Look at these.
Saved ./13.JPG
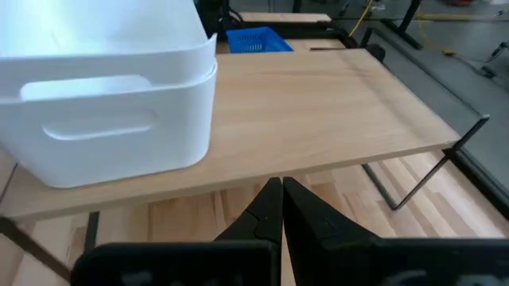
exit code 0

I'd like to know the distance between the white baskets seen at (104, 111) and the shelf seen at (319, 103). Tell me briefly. Just about 21.5 centimetres.
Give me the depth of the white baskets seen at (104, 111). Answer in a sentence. The camera is 15.2 centimetres from the white baskets seen at (104, 111).
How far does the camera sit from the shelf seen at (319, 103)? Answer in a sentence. Its depth is about 29.4 centimetres.
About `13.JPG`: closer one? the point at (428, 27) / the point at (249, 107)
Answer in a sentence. The closer one is the point at (249, 107).
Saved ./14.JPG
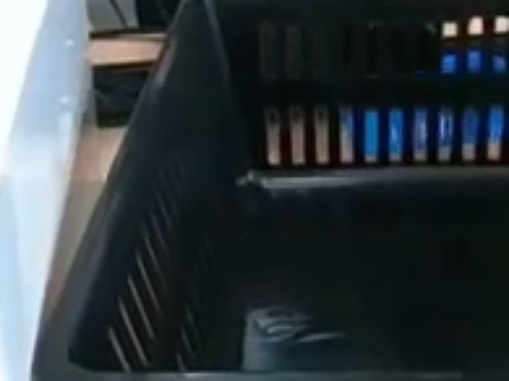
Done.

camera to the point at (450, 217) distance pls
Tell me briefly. Maybe 25.1 centimetres.
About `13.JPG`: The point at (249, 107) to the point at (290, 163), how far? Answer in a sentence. It's about 8.3 centimetres.
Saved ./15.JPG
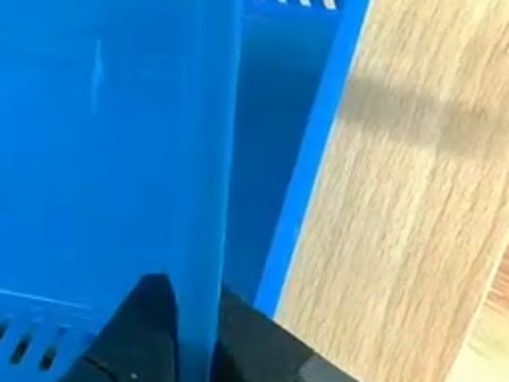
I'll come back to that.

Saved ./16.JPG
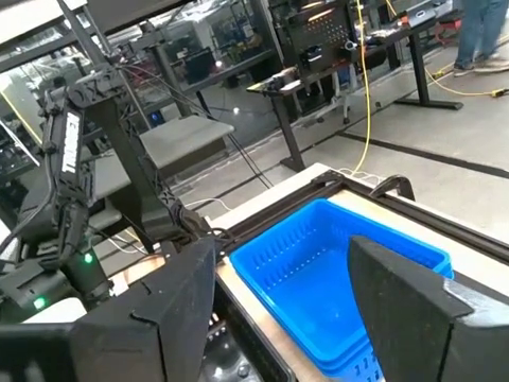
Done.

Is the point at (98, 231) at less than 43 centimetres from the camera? no
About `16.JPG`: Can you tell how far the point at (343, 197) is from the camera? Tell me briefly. Estimated at 77.8 centimetres.
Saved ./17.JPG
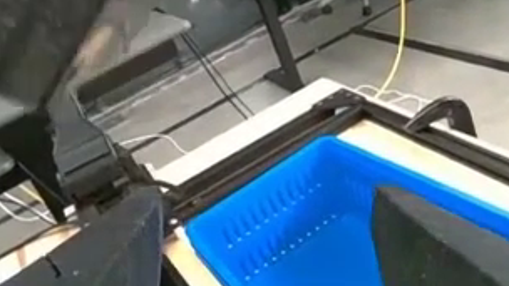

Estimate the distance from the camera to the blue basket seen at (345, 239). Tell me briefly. 36.0 centimetres, roughly.
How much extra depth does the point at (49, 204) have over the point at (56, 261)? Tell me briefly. Looks like 98.3 centimetres.
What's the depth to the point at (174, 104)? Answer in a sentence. I'd estimate 362.7 centimetres.
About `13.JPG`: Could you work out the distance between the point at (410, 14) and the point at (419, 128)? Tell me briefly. About 391.5 centimetres.
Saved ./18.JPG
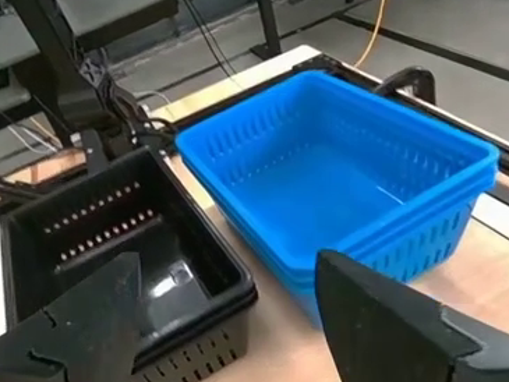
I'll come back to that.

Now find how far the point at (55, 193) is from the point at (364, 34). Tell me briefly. 319.5 centimetres or so.
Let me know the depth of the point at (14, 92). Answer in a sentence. It's roughly 102.7 centimetres from the lens.
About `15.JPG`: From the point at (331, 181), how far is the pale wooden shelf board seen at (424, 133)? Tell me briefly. approx 2.7 centimetres
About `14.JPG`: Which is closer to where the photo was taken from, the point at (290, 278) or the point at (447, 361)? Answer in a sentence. The point at (447, 361) is closer.
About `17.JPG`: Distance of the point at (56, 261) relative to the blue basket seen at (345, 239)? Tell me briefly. About 30.5 centimetres.
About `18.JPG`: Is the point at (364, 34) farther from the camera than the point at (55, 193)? yes
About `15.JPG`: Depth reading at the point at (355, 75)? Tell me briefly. 19.1 centimetres.
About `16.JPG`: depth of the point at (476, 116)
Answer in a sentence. The depth is 288.5 centimetres.
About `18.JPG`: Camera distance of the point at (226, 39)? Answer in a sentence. Its depth is about 363.5 centimetres.
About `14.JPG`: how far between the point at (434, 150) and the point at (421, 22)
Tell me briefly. approx 4.1 centimetres
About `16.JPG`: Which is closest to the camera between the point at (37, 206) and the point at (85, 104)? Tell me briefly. The point at (37, 206).
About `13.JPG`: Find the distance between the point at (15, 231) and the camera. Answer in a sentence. I'd estimate 17.4 centimetres.
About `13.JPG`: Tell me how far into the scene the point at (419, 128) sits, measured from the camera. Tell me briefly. About 27.8 centimetres from the camera.
